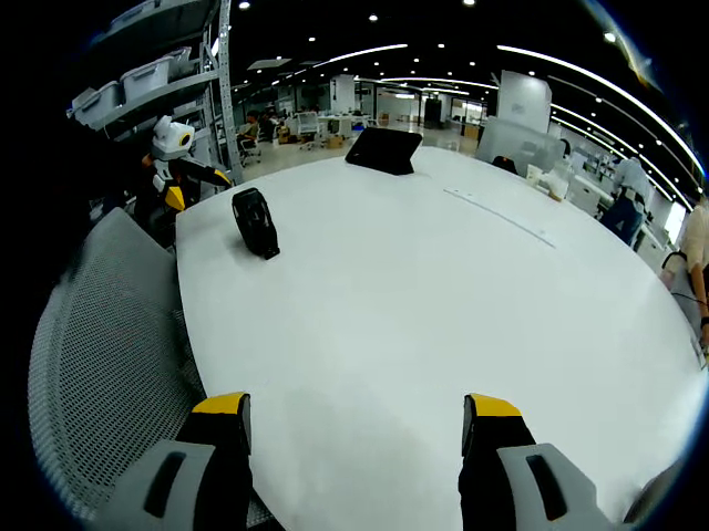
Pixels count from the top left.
Prompt: how far is it point <509, 305> to point <212, 257>
(in metres) Digits only.
Response: 0.42

Prompt: Tell me how far it is between point <367, 280> and point <285, 398>. (in metres) Digits only.
Response: 0.16

Prompt: Please compare point <509, 305> and point <285, 398> and say which is nearer to the camera.
Response: point <285, 398>

Prompt: Which object has the greater depth, point <357, 284> or point <212, 257>?
Response: point <212, 257>

Prompt: More than 0.3m between the camera and point <293, 368>? Return a boolean.
Response: False

